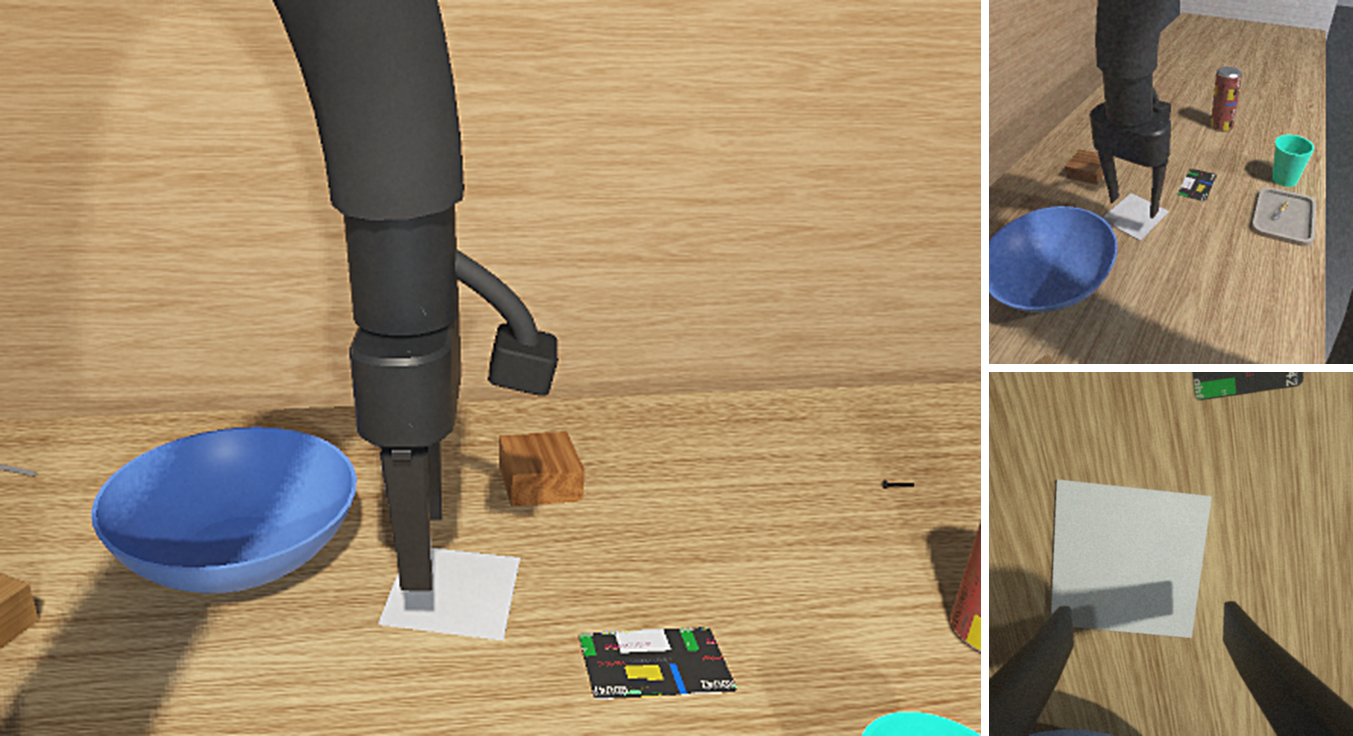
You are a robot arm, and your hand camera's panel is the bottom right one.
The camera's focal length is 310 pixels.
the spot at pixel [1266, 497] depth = 168 mm
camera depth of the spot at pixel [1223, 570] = 174 mm
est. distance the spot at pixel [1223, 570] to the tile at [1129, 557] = 53 mm
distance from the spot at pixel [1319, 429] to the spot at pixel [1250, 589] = 91 mm
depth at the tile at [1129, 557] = 166 mm
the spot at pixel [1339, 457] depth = 166 mm
